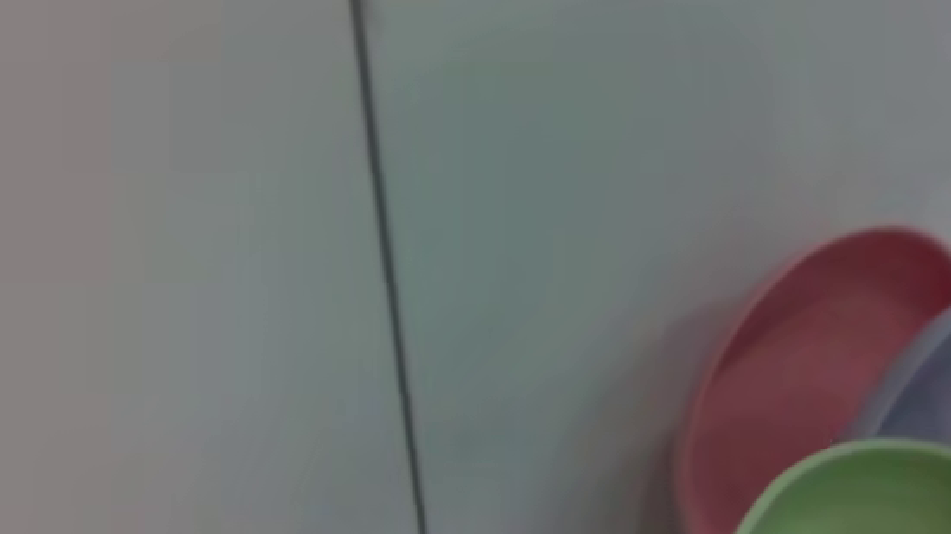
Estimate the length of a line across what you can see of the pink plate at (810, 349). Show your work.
Physical span ≈ 17.0 cm
Edges: (678, 496), (918, 232)
Span in pixels = sqrt((918 - 678)^2 + (496 - 232)^2) = 357 px
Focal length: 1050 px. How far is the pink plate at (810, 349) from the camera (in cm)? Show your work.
Depth = focal length * physical span / span in pixels = 1050 * 17.0 / 357 = 50.0 cm
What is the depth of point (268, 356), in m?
0.389
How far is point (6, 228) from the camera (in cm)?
32.4
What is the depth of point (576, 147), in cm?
44.1
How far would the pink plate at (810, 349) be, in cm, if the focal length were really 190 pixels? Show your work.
Depth = focal length * physical span / span in pixels = 190 * 17.0 / 357 = 9.0 cm
